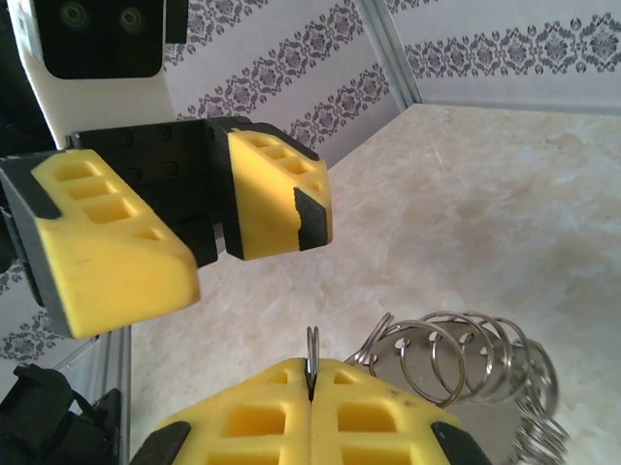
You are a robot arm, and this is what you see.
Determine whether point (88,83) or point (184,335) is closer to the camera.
Point (88,83).
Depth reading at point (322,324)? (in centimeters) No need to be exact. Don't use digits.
Forty-five centimetres.
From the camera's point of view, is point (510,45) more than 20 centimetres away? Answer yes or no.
Yes.
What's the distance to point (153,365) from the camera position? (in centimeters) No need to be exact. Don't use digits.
Fifty-six centimetres.
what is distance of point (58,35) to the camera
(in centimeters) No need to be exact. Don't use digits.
Thirteen centimetres.
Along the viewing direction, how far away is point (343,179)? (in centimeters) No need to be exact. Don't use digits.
Sixty-nine centimetres.
